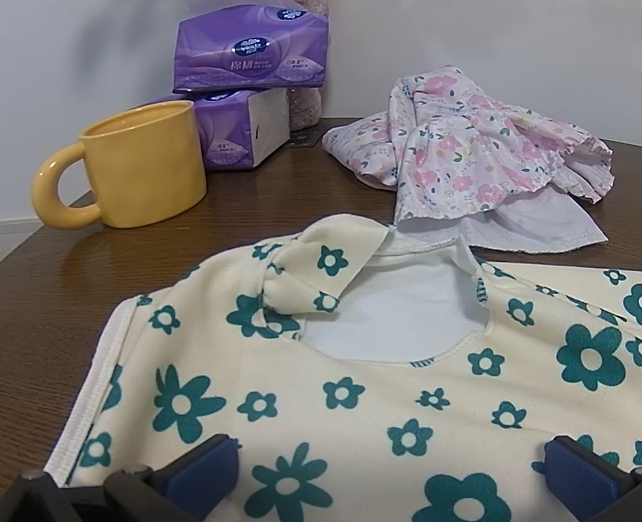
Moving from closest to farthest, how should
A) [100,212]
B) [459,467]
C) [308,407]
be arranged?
[459,467], [308,407], [100,212]

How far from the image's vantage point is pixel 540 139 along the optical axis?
31.6 centimetres

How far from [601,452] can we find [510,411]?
3.8cm

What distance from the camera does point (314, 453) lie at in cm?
15.1

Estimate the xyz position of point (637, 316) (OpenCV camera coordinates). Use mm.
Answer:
(157, 24, 197)

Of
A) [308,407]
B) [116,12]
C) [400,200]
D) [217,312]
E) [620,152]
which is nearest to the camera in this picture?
[308,407]

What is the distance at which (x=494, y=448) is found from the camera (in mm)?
144

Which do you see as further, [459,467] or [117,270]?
[117,270]

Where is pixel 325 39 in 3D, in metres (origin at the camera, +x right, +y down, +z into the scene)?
(-0.002, -0.200, 0.392)

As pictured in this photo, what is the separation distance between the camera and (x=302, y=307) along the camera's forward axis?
20.9 cm

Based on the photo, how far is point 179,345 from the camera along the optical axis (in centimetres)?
18.2

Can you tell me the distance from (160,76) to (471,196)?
0.56 metres

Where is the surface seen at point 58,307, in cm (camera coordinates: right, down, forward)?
(-16.5, 2.2, 26.2)

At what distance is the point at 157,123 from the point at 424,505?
300mm

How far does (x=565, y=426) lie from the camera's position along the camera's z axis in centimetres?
14.7

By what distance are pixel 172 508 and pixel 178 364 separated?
0.11m

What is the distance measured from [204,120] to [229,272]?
0.24 meters

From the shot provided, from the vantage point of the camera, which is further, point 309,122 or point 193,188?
point 309,122

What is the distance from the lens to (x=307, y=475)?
0.471ft

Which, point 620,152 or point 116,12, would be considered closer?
point 620,152

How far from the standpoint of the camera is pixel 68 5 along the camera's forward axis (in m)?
0.62

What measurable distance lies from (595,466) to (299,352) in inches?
4.90

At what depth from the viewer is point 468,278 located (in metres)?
0.23
